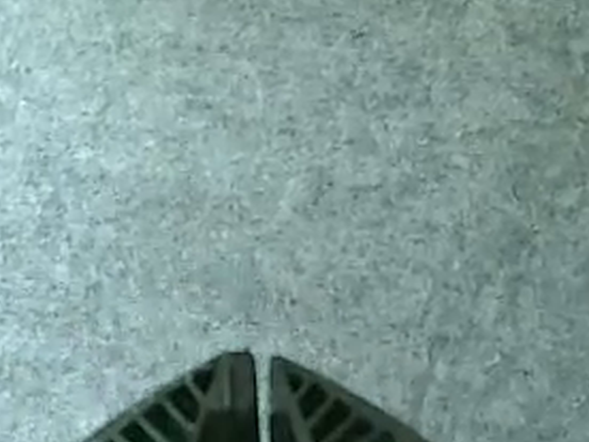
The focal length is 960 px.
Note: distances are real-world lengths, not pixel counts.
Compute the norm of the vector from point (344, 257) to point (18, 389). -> roughly 12.7 cm
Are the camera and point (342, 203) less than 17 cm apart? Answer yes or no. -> no
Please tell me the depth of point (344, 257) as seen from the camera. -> Maybe 34.0 cm.
